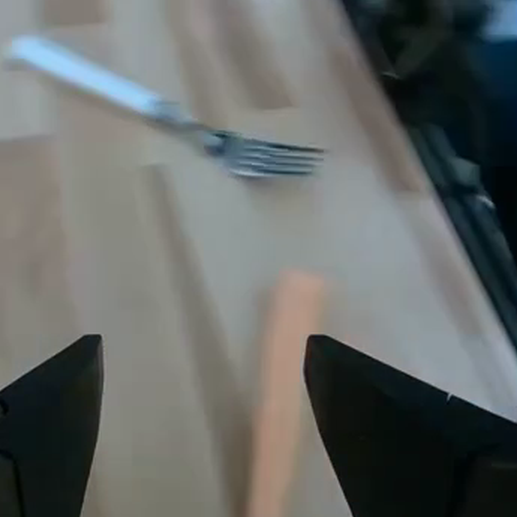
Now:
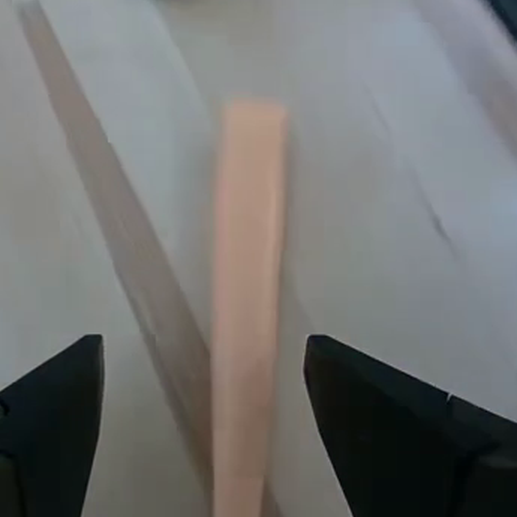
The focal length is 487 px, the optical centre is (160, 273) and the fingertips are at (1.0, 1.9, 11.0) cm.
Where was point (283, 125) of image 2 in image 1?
[320, 292]
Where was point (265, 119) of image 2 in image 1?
[309, 288]
